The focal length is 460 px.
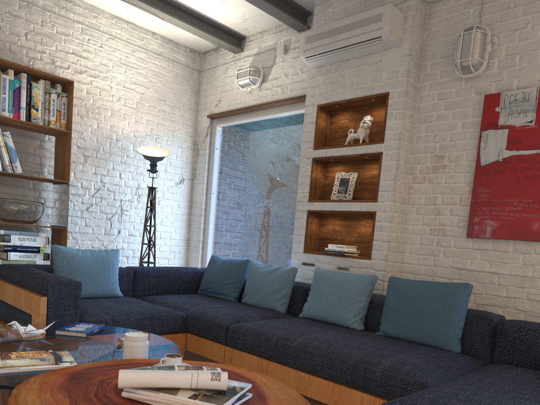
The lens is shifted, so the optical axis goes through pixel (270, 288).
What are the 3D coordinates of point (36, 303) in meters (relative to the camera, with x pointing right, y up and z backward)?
(-1.37, -0.09, -2.69)

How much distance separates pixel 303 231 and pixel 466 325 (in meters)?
1.70

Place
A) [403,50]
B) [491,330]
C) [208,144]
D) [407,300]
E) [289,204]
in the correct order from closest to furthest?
[491,330]
[407,300]
[403,50]
[289,204]
[208,144]

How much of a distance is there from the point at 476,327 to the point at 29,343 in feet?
7.85

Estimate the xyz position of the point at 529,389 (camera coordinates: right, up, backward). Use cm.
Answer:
(113, -44, -200)

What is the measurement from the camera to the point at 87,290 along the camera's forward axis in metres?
3.46

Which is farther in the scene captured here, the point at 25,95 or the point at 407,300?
the point at 25,95

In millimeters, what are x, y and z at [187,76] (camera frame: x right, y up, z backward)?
(-923, 2386, -5175)

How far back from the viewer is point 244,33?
4669 millimetres

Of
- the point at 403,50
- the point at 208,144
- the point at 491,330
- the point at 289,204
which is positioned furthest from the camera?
the point at 208,144

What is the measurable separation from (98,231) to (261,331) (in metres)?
2.58

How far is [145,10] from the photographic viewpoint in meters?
4.06

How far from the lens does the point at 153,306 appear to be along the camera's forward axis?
340cm

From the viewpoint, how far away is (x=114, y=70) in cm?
458

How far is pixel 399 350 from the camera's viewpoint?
2531 millimetres

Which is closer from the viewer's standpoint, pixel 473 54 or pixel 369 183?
pixel 473 54

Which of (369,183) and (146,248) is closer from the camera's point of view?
(369,183)

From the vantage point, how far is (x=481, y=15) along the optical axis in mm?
3113

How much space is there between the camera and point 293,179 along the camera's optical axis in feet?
14.5

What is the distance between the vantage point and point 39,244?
156 inches

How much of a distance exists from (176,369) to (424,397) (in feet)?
3.20

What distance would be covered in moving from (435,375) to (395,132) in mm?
1938

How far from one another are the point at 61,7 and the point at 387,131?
317 cm
